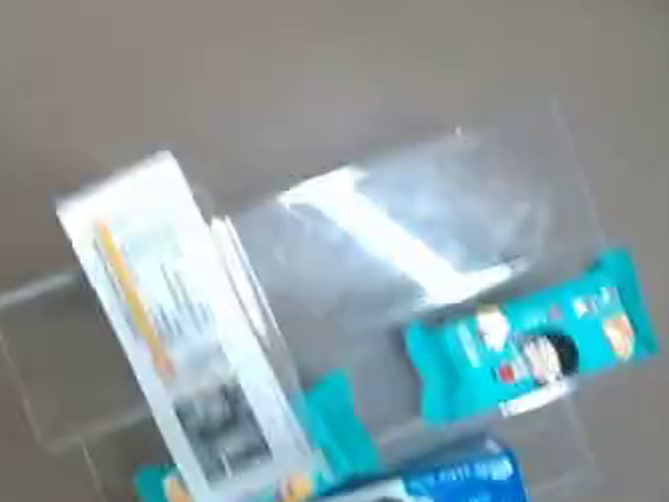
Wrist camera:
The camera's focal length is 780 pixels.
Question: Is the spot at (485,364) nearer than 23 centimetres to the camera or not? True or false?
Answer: False

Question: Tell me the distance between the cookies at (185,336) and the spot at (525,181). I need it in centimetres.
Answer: 26.6 centimetres

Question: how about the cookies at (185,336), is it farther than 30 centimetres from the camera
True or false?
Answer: False

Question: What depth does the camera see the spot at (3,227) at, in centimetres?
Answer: 49.9 centimetres

